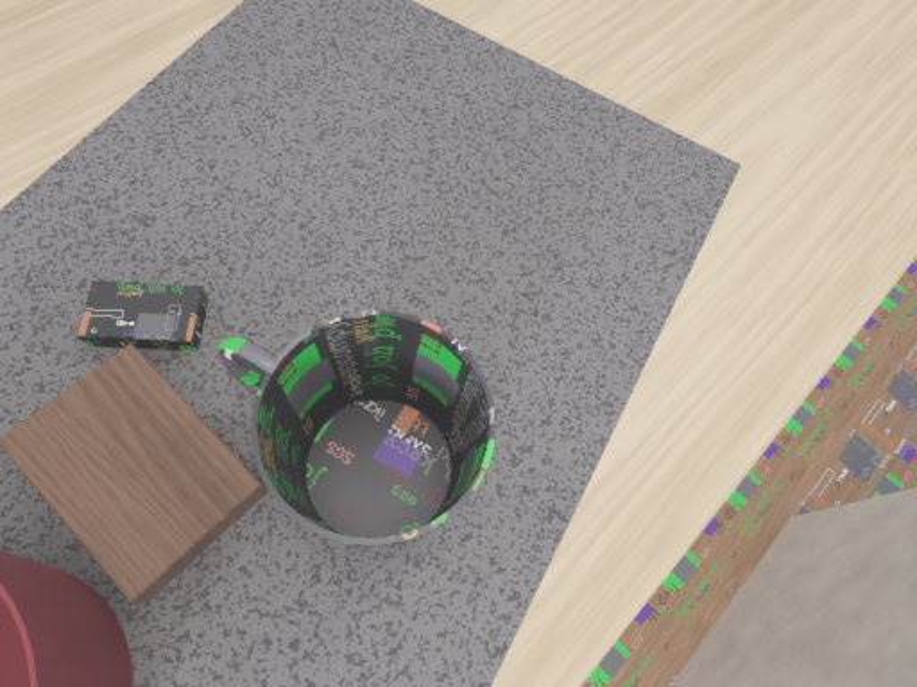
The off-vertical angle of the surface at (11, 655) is 90 deg.
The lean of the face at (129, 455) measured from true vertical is 90 deg.
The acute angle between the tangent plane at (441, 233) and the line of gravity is 90 deg.
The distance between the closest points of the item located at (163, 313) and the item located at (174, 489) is 0.004m.
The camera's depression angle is 66 deg.
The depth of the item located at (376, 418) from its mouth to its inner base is 0.087m.
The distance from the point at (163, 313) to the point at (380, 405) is 0.121m.
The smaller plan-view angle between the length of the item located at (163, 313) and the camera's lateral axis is 0 deg.
